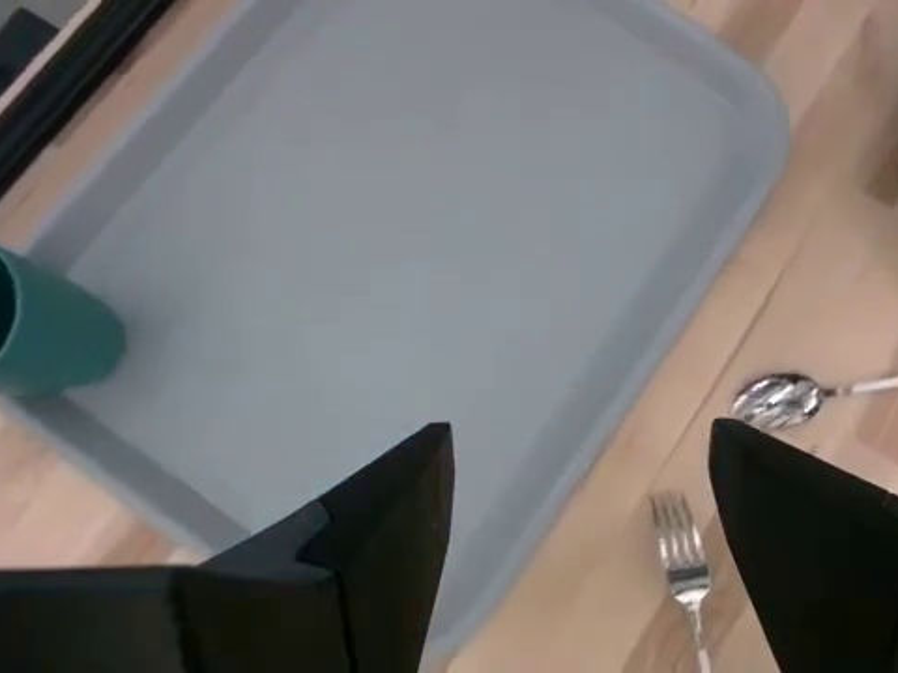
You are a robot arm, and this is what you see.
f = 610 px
find the forward offset of the spoon from the fingertips along the approach axis
(Unit: cm) Number only. -> 25.7
need the TCP aimed at the fork, camera frame up or down? -> down
left or right for the fork -> right
Compared with the jaws, is the spoon on the left or the right? -> right
Is the cup positioned less than 73 centimetres from the arm's fingertips? Answer yes or no. -> Yes.
Is the fork still farther away than 50 centimetres along the line the tool tip is pointing? Answer yes or no. -> No.
